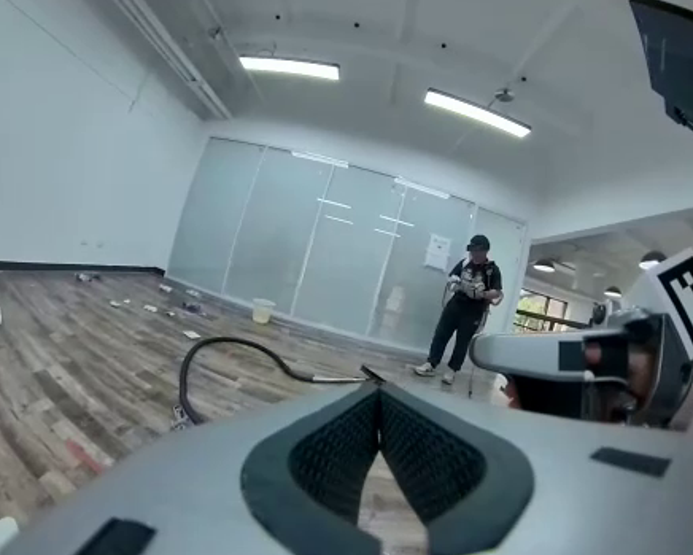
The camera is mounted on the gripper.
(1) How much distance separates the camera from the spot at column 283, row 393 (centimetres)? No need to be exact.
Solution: approximately 161 cm
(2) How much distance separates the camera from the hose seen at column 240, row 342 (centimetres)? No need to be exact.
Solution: approximately 218 cm
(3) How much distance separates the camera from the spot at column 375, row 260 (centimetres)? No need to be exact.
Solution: approximately 337 cm
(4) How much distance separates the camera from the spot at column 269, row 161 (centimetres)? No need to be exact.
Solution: approximately 344 cm
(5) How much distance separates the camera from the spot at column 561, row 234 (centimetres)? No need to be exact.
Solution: approximately 258 cm
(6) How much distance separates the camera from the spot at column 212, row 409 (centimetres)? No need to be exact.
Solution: approximately 121 cm
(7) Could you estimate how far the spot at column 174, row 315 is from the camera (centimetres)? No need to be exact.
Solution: approximately 224 cm
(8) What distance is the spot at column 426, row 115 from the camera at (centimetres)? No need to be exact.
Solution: approximately 321 cm
